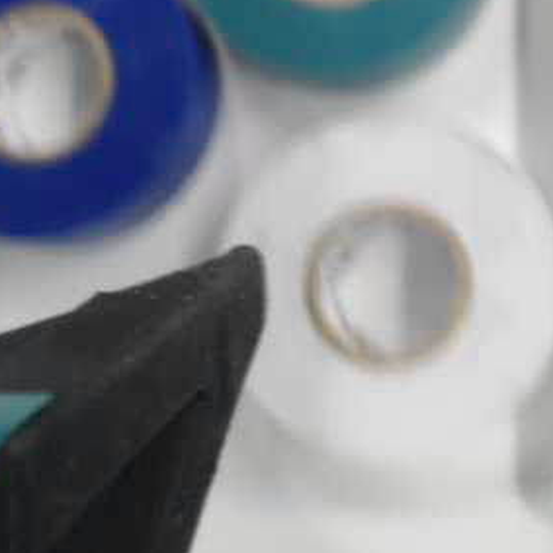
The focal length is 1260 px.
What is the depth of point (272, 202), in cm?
28.0
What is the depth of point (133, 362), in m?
0.121
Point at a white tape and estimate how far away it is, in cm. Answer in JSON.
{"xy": [366, 407], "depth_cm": 27.1}
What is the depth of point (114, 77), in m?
0.287
